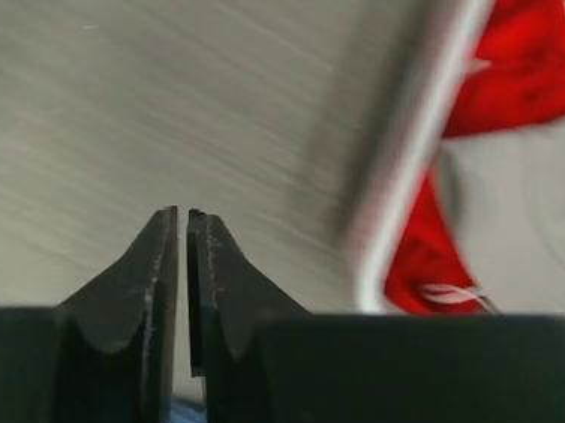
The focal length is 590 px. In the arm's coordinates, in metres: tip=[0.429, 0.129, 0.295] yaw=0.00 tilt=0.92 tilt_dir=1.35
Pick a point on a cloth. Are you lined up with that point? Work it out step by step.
Cloth: pixel (529, 80)
Going straight down, the gripper lands at: (85, 184)
Error right in the image ≈ 0.286 m
Error up in the image ≈ 0.074 m
Image right, in the arm's axes = (cos(yaw), sin(yaw)) = (cos(0.00), sin(0.00)) = (1.000, 0.000)
Image up, in the arm's axes = (-sin(yaw), cos(yaw)) = (0.000, 1.000)
Move = error right × image right + error up × image up = 0.286 × (1.000, 0.000) + 0.074 × (0.000, 1.000) = (0.286, 0.074) m
New position = tip + move = (0.429, 0.129) + (0.286, 0.074) = (0.715, 0.203) m
Distance to move = √(0.286² + 0.074²) = 0.295 m
Lined up (within 0.02 m)? 0.295 ≥ 0.02, so no
